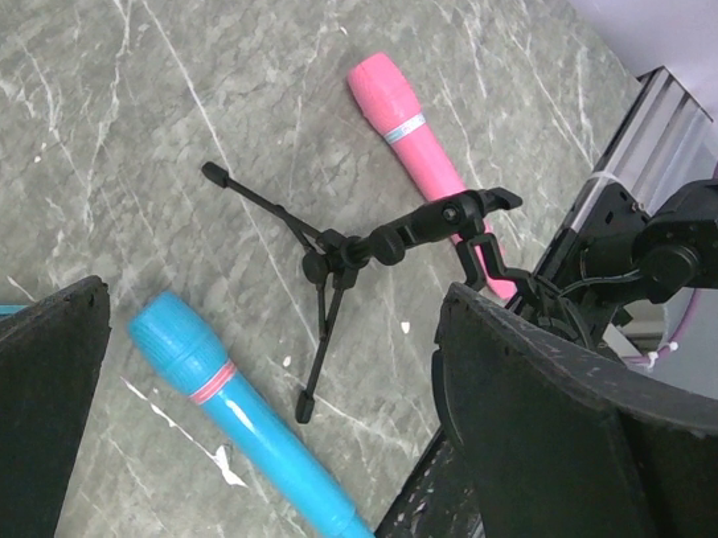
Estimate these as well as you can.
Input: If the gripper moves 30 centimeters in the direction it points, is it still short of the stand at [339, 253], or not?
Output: Nope.
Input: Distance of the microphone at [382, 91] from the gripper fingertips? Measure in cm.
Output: 34.5
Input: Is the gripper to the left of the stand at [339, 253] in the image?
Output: Yep.
